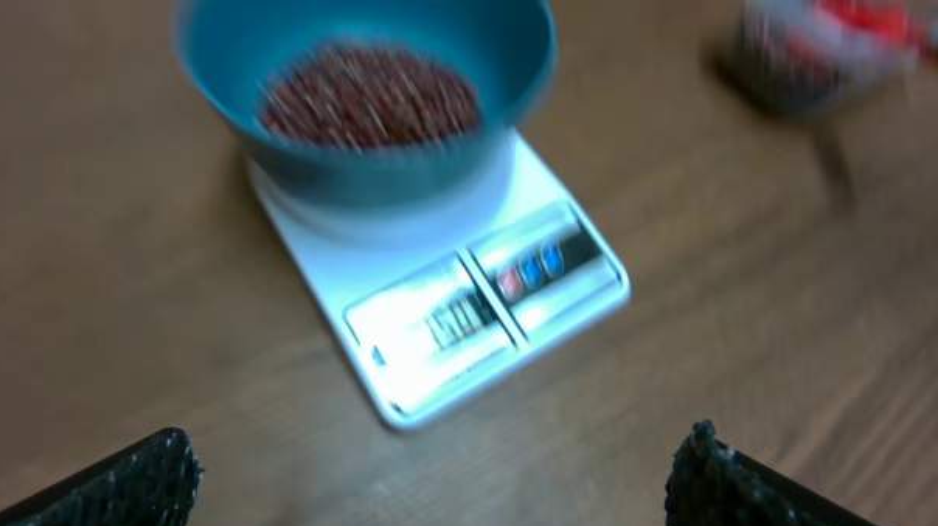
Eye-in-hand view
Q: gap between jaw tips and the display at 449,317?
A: 15.8 centimetres in a straight line.
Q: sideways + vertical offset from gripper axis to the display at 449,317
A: It's 0.4 centimetres right and 5.5 centimetres down in the gripper's frame.
